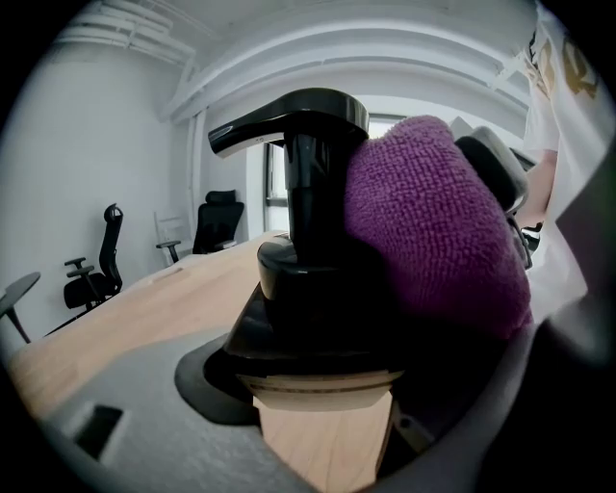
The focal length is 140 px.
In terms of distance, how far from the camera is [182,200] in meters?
1.412

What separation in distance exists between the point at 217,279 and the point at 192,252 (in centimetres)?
117.0

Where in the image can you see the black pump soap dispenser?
(306, 288)

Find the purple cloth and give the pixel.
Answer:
(432,220)

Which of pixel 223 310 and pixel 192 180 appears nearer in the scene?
pixel 223 310

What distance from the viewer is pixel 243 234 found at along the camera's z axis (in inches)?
55.84

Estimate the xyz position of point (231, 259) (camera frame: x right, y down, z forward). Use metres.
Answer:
(-0.295, 0.044, 0.483)

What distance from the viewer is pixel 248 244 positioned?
0.652 meters

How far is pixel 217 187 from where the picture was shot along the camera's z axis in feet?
4.616

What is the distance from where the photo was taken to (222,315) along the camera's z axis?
9.56 inches

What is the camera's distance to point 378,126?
1.023 m

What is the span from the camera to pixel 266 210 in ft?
5.160

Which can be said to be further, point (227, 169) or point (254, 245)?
point (227, 169)

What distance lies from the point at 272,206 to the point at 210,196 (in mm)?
665

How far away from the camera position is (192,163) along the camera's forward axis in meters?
1.179

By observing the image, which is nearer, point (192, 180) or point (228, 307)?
point (228, 307)

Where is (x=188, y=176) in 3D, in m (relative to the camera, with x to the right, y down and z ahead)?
(-1.384, -0.782, 1.223)

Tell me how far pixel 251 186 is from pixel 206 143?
909 mm

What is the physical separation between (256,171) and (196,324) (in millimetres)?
1481
